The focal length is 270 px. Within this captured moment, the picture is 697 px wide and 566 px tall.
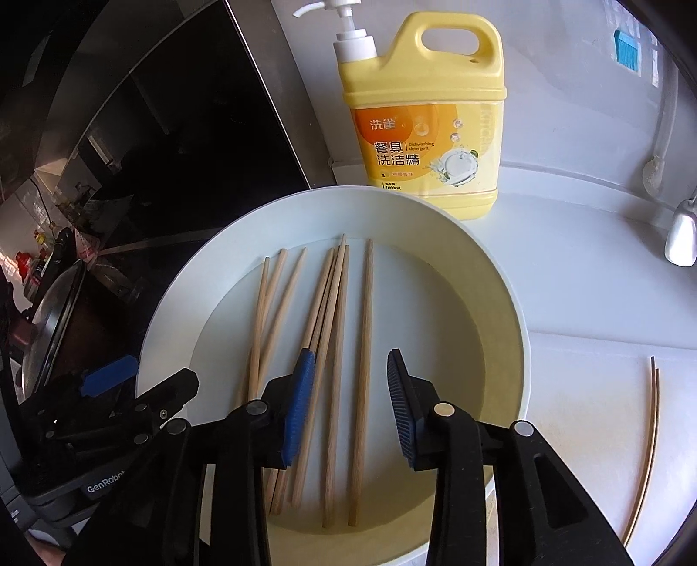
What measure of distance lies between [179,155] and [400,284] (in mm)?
306

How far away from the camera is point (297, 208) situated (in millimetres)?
236

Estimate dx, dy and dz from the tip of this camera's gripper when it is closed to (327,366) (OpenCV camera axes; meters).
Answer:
(-0.018, 0.015, 0.066)

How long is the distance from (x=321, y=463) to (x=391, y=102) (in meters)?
0.269

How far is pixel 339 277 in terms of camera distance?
0.230m

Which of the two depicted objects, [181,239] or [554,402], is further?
[181,239]

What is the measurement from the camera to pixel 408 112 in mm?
171

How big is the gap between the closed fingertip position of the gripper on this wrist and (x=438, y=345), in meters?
0.084

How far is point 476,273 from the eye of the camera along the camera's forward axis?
0.166 metres

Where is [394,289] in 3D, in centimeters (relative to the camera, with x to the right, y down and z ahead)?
(3.6, -0.7, 21.7)

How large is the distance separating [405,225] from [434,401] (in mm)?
161

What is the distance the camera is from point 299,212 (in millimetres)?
238

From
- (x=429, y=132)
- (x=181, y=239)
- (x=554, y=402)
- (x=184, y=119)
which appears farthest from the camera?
(x=181, y=239)

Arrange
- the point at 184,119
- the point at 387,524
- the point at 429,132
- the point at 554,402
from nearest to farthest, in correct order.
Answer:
the point at 387,524 < the point at 554,402 < the point at 429,132 < the point at 184,119

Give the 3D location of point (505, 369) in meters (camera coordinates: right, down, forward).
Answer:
(0.089, 0.042, 0.132)

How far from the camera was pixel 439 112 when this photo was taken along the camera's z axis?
16.4 cm

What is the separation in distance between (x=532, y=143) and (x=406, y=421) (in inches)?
12.89

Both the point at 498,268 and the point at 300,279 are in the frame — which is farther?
the point at 300,279

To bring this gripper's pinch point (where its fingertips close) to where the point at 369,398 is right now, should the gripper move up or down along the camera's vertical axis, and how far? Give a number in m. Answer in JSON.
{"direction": "down", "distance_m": 0.033}

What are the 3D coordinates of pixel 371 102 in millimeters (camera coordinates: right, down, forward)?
(16, -152, 168)

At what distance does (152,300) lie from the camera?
27.9cm

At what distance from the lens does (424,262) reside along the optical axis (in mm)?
222

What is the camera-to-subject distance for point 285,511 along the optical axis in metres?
0.140

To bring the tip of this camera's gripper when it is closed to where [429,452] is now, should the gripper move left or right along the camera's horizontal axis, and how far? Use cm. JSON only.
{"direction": "right", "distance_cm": 2.1}

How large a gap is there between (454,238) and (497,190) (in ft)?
0.382

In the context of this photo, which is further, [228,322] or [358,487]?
[228,322]

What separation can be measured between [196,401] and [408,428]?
0.213 metres
